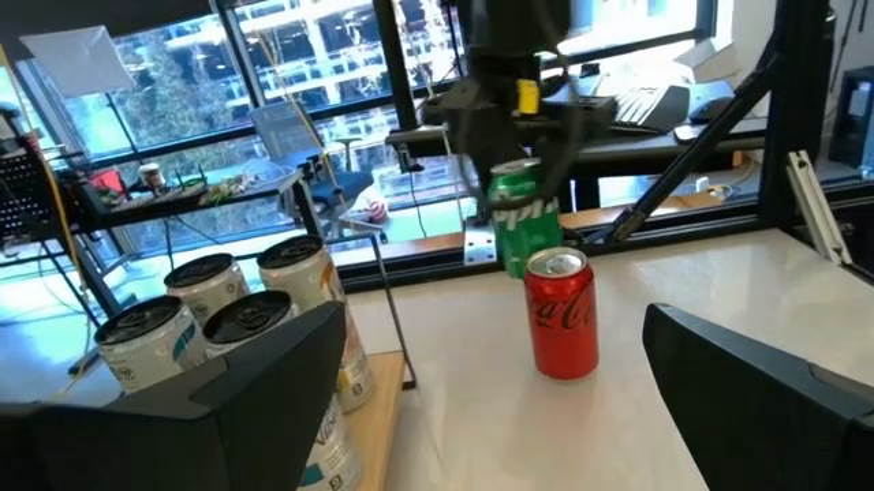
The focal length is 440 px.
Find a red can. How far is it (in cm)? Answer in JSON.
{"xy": [560, 274], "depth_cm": 39.1}
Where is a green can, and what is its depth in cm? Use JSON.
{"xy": [526, 225], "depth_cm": 43.5}
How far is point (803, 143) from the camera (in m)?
0.552
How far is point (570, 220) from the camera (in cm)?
75.8
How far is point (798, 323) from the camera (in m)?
0.445
